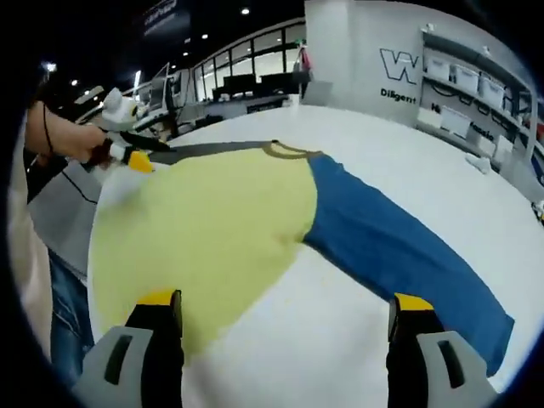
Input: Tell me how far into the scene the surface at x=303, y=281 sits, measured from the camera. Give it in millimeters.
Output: 145
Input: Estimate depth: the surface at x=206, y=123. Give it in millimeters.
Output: 2386
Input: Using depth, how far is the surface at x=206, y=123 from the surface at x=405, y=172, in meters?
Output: 2.857
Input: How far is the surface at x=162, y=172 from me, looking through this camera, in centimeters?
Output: 34.6
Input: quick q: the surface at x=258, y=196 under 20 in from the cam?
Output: Yes
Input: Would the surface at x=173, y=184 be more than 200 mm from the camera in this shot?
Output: Yes
